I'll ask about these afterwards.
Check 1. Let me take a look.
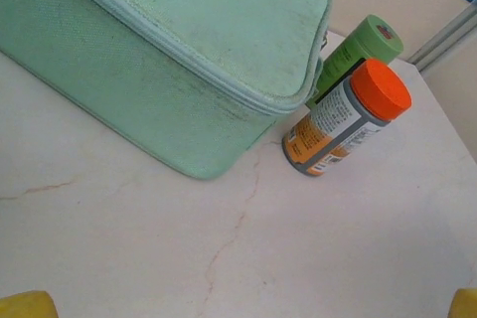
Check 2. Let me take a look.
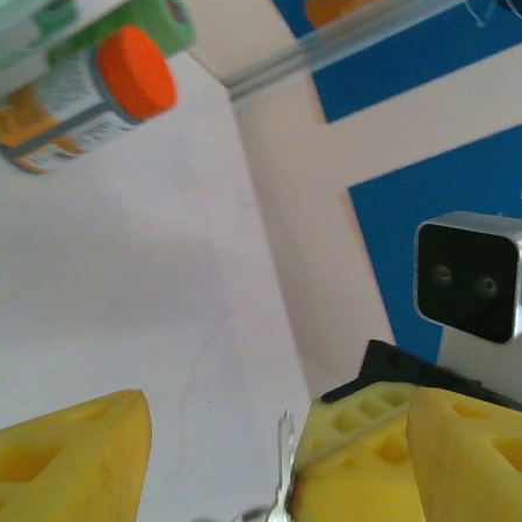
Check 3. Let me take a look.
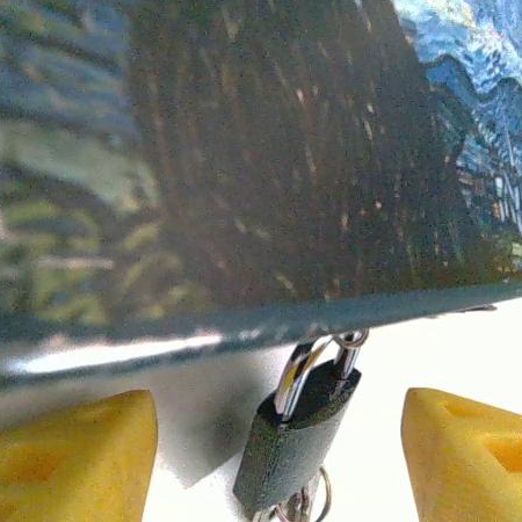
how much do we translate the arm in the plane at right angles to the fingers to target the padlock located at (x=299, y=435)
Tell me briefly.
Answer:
Just 0.2in right and 0.4in down.
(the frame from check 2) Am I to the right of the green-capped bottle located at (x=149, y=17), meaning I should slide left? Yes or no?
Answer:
yes
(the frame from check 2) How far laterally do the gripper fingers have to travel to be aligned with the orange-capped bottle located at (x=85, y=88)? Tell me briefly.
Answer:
Best guess: 4.2in left.
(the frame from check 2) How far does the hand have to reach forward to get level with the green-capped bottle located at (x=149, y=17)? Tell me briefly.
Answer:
Something like 11.4in.
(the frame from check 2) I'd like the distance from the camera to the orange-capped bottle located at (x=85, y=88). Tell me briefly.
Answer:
10.0in, roughly.
